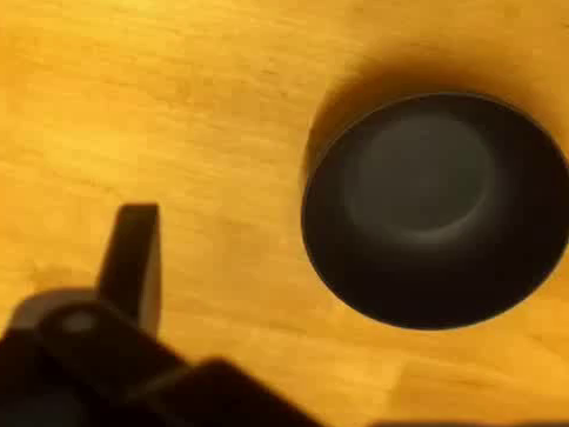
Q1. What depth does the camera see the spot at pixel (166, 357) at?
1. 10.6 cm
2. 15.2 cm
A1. 1.

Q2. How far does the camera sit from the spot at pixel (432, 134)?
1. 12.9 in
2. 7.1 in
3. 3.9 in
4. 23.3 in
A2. 4.

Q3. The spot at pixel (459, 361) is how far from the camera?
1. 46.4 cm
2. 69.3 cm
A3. 2.

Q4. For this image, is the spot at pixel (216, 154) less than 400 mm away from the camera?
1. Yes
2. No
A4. 2.

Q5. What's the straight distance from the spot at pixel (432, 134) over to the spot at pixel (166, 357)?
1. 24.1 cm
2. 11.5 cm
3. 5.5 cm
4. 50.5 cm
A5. 4.

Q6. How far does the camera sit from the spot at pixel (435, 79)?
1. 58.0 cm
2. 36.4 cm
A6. 1.

